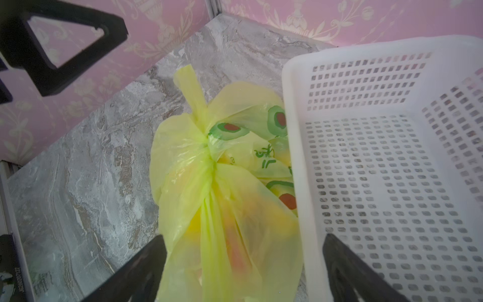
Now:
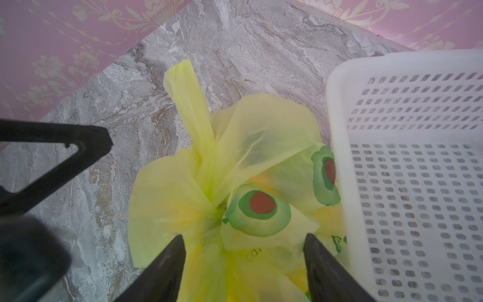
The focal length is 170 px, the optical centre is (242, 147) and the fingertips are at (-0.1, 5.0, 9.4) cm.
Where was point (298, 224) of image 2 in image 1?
[252, 136]
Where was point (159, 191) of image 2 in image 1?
[174, 132]
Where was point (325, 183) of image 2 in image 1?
[275, 123]
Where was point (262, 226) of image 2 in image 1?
[230, 135]
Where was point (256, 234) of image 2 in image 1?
[227, 139]
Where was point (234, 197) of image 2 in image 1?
[215, 124]
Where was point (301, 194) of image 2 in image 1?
[259, 128]
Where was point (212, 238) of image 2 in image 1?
[205, 152]
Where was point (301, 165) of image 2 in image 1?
[260, 113]
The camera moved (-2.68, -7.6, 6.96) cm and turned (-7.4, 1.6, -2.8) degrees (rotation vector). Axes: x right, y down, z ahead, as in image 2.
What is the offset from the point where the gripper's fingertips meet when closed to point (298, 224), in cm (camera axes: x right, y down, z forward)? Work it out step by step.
Same point in image 1: (252, 136)
Lens distortion: small
With the camera's turn undone = (252, 136) rotated by (7.4, -1.6, 2.8) degrees = (248, 114)
Shift in y = 114 - 224 = -110 px
Pixels from centre = 114 - 147 = -33 px
Depth = (focal length * move down - pixels from centre * move ahead) / shift = (170 * (-7.6) - (-33) * 6.96) / (-110) = (-1292 - (-229.68)) / (-110) = -1062.32 / (-110) = 9.7 cm
Right of the camera ~ 3.1 cm
Down from the camera ~ 4.1 cm
Offset = (right, down, depth) - fingertips = (3.1, 4.1, 9.7) - (-0.1, 5.0, 9.4) = (3.2, -0.9, 0.3) cm
Between the fingers? maybe
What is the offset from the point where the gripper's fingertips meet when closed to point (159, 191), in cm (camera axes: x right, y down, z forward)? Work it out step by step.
Same point in image 1: (174, 132)
Lens distortion: small
With the camera's turn undone = (174, 132) rotated by (7.4, -1.6, 2.8) degrees = (168, 106)
Shift in y = 106 - 191 = -85 px
Pixels from centre = 106 - 147 = -41 px
Depth = (focal length * move down - pixels from centre * move ahead) / shift = (170 * (-7.6) - (-41) * 6.96) / (-85) = (-1292 - (-285.36)) / (-85) = -1006.64 / (-85) = 11.8 cm
Right of the camera ~ -5.8 cm
Down from the camera ~ 2.9 cm
Offset = (right, down, depth) - fingertips = (-5.8, 2.9, 11.8) - (-0.1, 5.0, 9.4) = (-5.7, -2.1, 2.4) cm
Between the fingers? no
